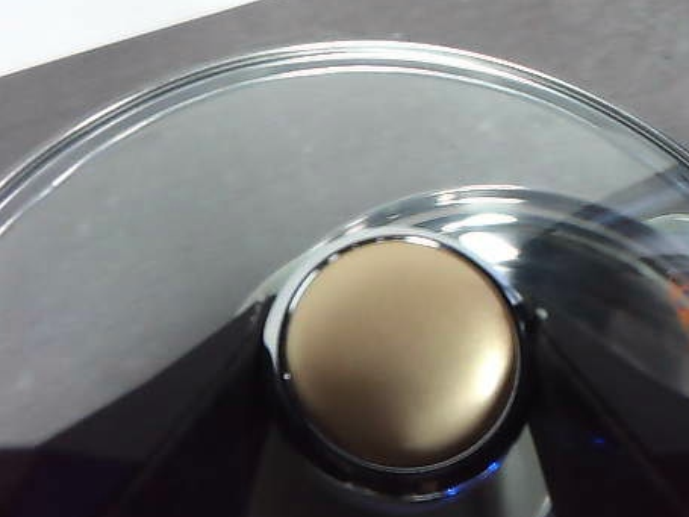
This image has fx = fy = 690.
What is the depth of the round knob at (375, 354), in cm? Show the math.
Actual span ~ 3.6 cm
Endpoints: (285, 354), (517, 354)
Apparent span = 517 - 285 = 232 px
Distance = focal length * actual span / apparent span = 690 * 3.6 / 232 = 10.7 cm
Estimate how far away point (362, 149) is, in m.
0.180
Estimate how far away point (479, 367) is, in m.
0.104
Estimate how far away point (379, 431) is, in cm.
9.9
